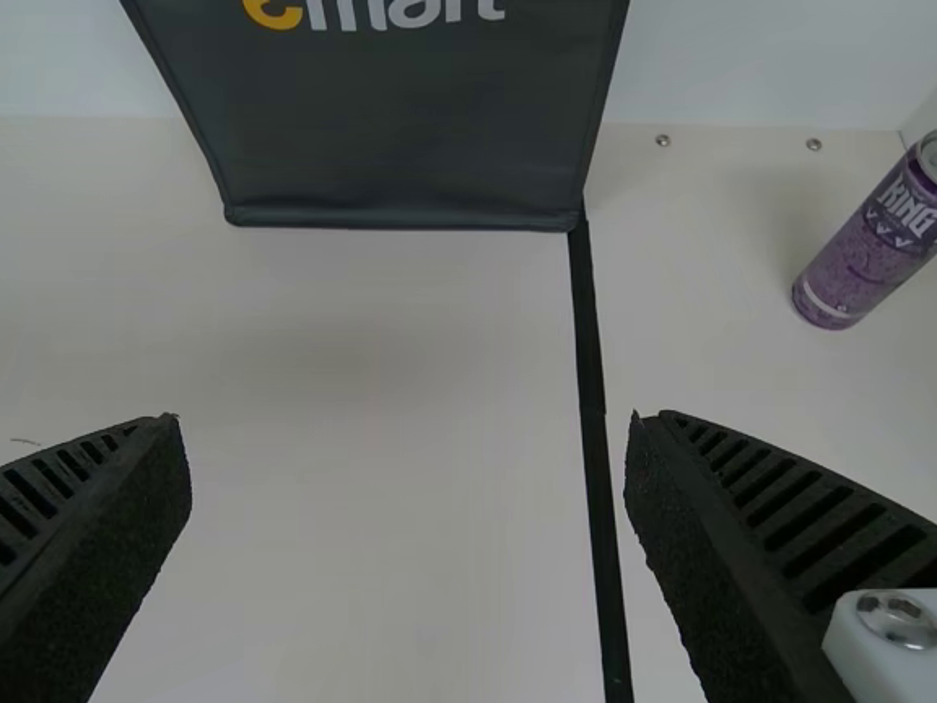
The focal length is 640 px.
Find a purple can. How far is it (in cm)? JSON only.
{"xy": [919, 207], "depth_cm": 38.2}
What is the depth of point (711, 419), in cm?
47.2
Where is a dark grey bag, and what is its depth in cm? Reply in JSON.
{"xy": [339, 113], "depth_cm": 44.3}
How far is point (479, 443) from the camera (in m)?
0.46
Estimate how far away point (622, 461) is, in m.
0.46
